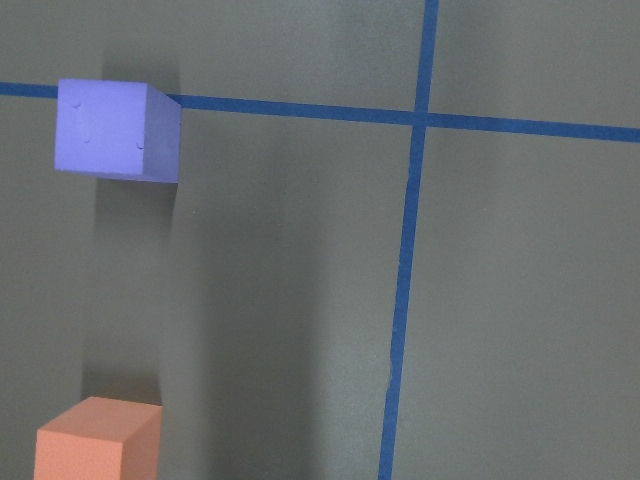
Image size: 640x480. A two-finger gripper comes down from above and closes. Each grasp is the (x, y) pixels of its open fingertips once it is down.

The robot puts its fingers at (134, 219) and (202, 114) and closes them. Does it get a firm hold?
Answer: No

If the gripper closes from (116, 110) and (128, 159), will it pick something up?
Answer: No

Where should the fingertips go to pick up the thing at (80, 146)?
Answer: [[109, 77], [136, 192]]

